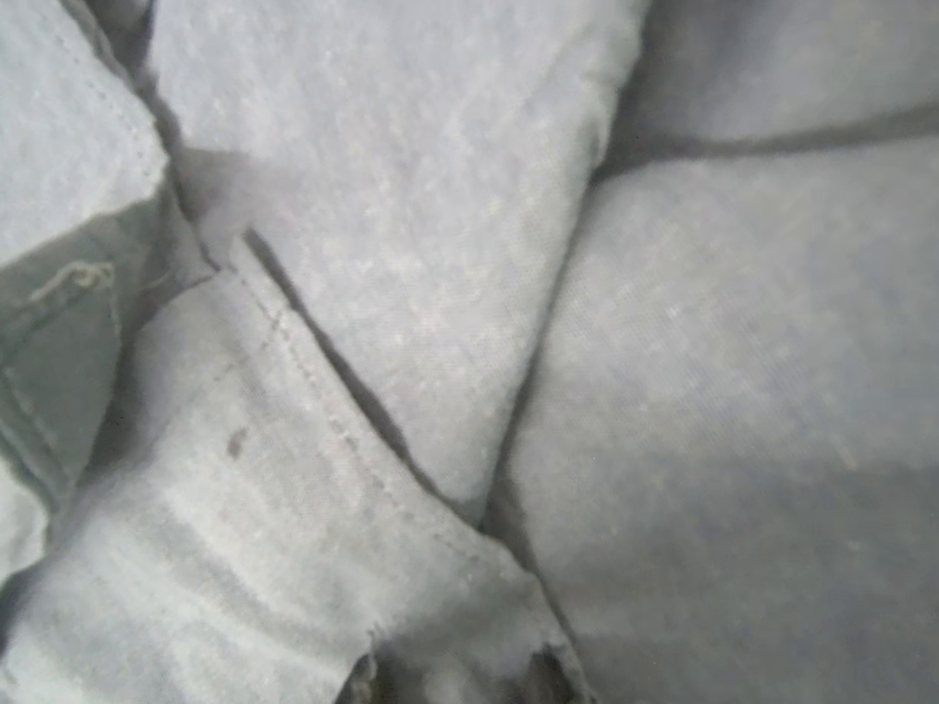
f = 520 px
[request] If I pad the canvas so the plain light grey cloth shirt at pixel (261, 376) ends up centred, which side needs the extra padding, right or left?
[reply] left
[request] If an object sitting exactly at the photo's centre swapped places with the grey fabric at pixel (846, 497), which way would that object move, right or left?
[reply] right
